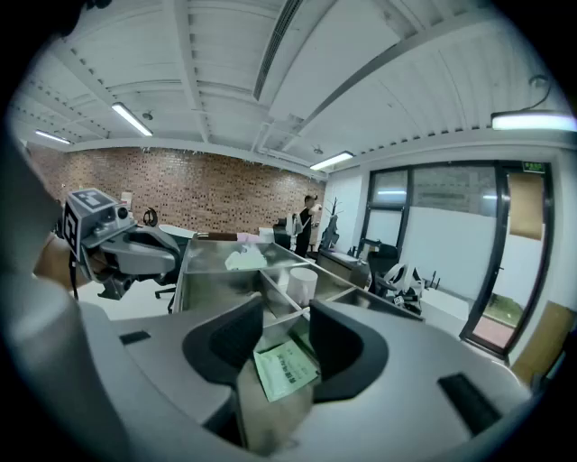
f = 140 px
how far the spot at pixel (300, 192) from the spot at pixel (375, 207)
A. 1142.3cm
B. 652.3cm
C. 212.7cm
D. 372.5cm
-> C.
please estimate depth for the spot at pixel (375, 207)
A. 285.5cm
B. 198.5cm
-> A.
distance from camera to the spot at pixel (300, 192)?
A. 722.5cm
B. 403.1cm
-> B.
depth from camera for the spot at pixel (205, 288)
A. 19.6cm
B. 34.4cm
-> B.
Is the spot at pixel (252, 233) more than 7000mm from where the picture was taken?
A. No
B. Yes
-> A.
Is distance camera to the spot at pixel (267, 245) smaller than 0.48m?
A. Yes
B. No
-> B.
